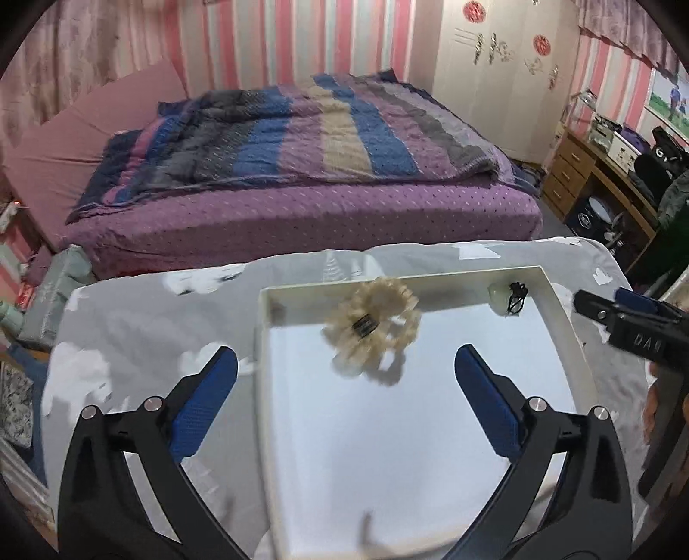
depth from camera for the beige sheer scrunchie
(A) 0.23 meters
(B) 0.11 meters
(A)
Could a parallel gripper set to 0.04 meters close around the beige sheer scrunchie?
(A) Yes
(B) No
(B)
what depth is the white tray at
(A) 0.09 meters
(B) 0.32 meters
(C) 0.17 meters
(D) 0.05 meters
(C)
How far off is the striped quilt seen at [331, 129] from whoever took this picture?
(A) 0.49 meters
(B) 1.03 meters
(C) 0.24 meters
(D) 0.11 meters
(B)
